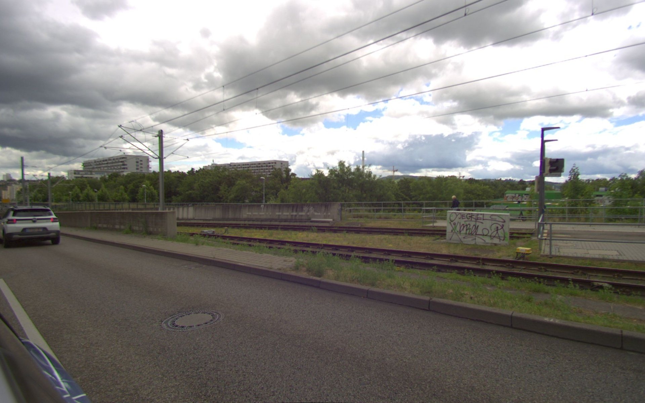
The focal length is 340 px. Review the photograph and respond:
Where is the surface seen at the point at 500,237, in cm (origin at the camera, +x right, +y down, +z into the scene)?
(689, 136, 1262)

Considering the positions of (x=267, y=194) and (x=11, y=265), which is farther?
(x=267, y=194)

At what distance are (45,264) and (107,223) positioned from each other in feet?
34.3

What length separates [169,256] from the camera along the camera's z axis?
31.7 ft

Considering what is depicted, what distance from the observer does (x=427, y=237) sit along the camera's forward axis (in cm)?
1566

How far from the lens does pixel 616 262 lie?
8.63 metres

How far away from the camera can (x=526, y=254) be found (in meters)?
9.87

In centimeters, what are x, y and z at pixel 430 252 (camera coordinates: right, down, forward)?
(402, 181, 1191)

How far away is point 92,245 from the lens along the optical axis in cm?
1363

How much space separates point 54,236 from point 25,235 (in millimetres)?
831

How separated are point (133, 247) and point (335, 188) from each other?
2378 cm

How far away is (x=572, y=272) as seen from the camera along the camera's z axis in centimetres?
828

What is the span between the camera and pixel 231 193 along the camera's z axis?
77064 millimetres

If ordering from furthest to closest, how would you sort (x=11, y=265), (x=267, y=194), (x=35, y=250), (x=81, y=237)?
(x=267, y=194) > (x=81, y=237) > (x=35, y=250) > (x=11, y=265)

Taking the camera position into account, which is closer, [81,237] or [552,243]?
[552,243]

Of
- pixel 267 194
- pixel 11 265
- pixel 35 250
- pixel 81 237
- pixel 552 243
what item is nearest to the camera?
pixel 11 265

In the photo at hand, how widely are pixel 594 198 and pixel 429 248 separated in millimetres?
15561

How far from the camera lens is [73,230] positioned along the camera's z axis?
2116 cm

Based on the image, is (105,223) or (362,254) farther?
(105,223)

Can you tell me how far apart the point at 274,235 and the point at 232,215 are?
495 inches

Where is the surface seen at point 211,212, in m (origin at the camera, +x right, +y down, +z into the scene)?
(-10.08, 1.12, 31.82)

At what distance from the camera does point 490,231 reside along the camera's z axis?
12.8 m

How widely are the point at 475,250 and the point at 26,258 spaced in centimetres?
1461
